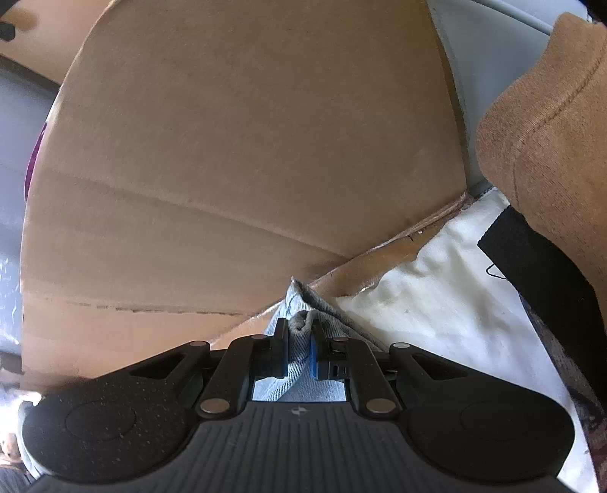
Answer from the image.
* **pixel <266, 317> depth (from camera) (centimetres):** 23.7
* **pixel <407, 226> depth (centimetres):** 17.5
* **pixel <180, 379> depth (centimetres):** 6.3
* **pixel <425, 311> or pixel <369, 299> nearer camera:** pixel <425, 311>
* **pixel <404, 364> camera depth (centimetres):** 7.3
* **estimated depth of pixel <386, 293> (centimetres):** 15.8
